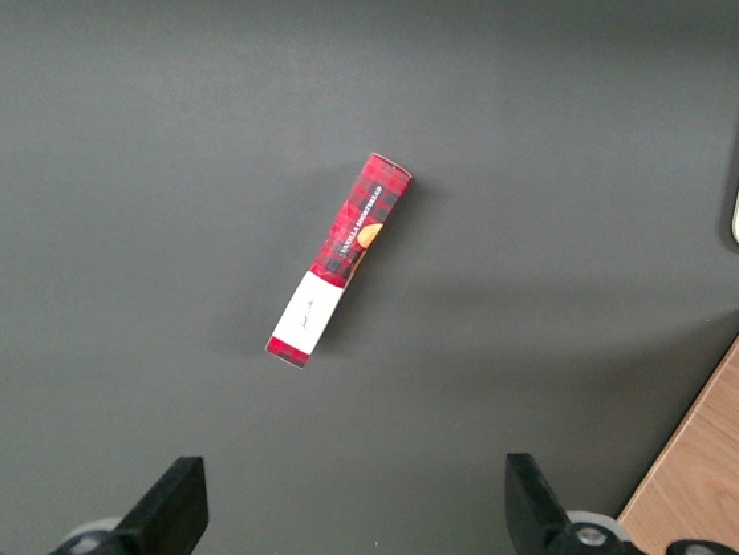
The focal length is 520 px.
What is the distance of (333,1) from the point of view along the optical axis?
502mm

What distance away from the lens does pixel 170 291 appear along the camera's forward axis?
0.569m

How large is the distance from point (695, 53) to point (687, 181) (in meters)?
0.124

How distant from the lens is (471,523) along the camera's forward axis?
2.064ft

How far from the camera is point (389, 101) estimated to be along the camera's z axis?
0.519 m

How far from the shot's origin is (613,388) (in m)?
0.584

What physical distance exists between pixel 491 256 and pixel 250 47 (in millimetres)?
323

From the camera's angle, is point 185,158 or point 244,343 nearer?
point 185,158

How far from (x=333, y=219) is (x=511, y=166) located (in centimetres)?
19.3

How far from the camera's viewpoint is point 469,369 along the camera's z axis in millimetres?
580

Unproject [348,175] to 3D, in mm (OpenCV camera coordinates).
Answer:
(-21, -104, 536)

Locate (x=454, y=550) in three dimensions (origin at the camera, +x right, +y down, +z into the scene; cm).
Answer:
(10.8, 34.7, 63.7)

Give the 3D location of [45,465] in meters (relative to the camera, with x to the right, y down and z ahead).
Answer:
(-0.386, 0.225, 0.620)

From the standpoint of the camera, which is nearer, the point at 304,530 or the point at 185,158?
the point at 185,158

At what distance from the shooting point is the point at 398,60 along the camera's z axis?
0.511 meters

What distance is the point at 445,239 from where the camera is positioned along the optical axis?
1.801ft

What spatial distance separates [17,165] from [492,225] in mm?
497

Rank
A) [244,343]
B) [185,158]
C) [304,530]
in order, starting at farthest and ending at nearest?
1. [304,530]
2. [244,343]
3. [185,158]

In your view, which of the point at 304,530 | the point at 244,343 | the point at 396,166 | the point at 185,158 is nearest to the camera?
the point at 396,166

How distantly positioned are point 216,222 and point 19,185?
20.6 cm

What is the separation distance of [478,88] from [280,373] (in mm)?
372

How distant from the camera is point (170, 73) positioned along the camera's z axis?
1.709ft
